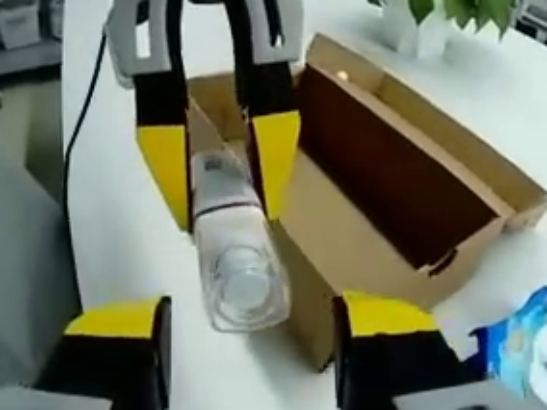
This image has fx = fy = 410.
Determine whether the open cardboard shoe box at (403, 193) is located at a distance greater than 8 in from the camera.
Yes.
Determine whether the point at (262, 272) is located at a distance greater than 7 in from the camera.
No.
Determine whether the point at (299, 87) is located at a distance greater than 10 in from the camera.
Yes.
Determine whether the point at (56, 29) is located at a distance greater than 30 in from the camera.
Yes.
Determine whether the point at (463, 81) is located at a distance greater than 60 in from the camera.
No.
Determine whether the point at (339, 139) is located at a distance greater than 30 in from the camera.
No.
